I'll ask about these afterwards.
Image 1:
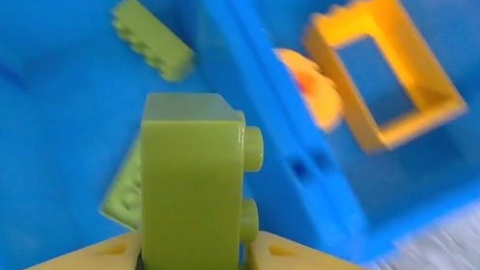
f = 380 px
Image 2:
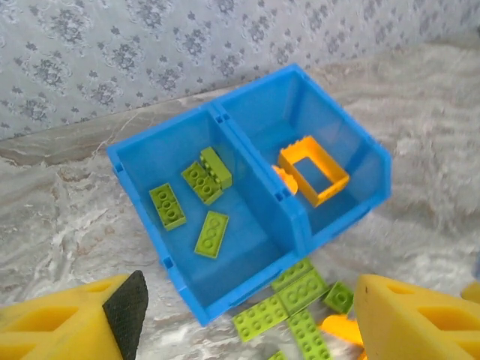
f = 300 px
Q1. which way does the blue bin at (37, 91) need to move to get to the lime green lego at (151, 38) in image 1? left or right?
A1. Right

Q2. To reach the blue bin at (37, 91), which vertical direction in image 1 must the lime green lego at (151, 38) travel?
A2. Down

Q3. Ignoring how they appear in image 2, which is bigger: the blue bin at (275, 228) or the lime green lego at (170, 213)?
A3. The blue bin

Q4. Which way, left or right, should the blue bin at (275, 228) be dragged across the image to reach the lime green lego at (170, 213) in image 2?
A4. Left

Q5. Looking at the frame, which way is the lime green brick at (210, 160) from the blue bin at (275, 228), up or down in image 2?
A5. Up

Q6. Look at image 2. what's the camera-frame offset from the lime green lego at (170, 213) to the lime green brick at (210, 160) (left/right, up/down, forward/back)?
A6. Right 56mm; up 78mm; forward 27mm

